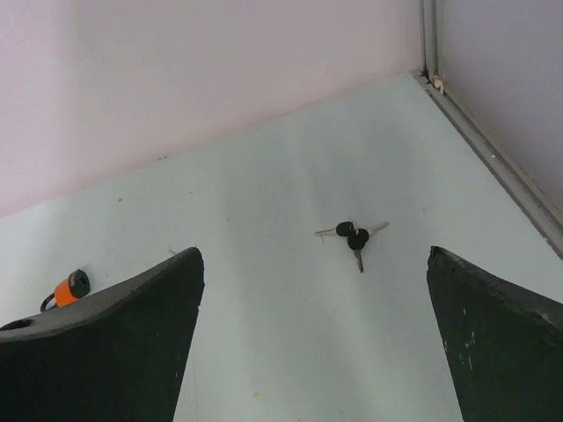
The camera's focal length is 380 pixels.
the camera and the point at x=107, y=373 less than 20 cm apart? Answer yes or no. yes
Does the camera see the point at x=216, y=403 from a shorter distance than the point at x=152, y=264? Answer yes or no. yes
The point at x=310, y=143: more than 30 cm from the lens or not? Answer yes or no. yes
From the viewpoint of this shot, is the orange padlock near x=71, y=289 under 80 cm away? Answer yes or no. yes
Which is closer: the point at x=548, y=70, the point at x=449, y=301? point at x=449, y=301
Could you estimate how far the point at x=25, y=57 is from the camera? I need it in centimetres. 61.3
